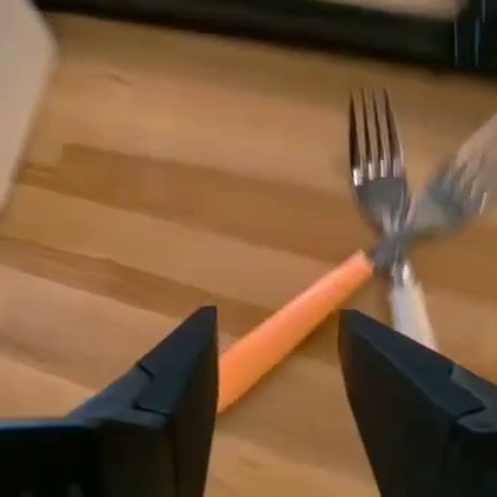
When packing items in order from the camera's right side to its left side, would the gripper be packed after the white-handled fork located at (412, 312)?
yes
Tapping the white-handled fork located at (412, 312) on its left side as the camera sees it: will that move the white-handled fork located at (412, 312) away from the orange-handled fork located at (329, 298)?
yes
